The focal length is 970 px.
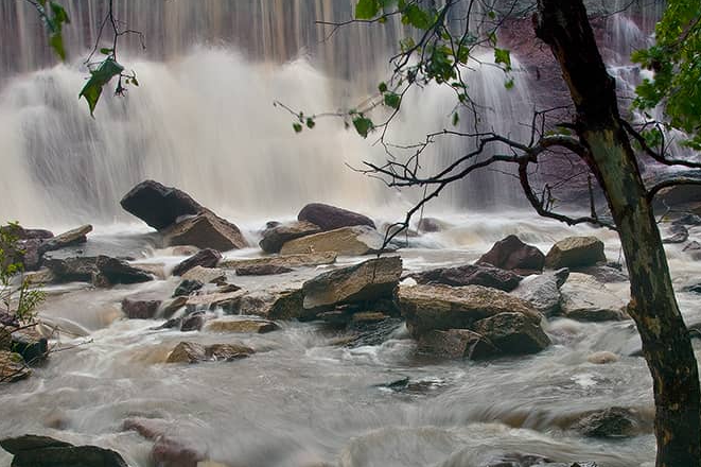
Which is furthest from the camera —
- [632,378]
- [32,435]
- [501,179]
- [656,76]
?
[501,179]

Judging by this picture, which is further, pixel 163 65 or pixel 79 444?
pixel 163 65

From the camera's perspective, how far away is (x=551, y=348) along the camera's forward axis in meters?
8.92

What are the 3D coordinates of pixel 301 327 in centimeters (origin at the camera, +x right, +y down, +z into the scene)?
(-50, 99, 1016)

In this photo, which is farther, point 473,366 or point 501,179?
point 501,179

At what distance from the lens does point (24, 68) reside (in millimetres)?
20547

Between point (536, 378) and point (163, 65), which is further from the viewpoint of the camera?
point (163, 65)

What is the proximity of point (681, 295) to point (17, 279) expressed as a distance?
856 cm

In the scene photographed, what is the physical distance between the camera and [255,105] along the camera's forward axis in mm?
21243

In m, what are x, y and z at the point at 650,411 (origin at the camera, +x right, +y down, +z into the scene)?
(2.13, 1.26, 6.66)

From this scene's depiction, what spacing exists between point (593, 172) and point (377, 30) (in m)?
21.0

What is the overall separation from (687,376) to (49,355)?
289 inches

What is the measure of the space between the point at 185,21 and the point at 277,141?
11.7 ft

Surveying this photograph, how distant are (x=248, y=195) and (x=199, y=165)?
1.18 m

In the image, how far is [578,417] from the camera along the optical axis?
6.68 meters

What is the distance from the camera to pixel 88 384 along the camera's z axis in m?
8.40

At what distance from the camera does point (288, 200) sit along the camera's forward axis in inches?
792

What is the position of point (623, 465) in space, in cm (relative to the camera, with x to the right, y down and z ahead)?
(168, 142, 576)

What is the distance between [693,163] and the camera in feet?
9.63

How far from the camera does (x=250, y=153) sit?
20538 mm

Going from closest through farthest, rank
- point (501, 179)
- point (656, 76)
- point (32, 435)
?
1. point (656, 76)
2. point (32, 435)
3. point (501, 179)

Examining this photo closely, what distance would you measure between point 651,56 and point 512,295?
20.7 feet

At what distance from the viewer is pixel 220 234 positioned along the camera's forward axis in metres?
15.6
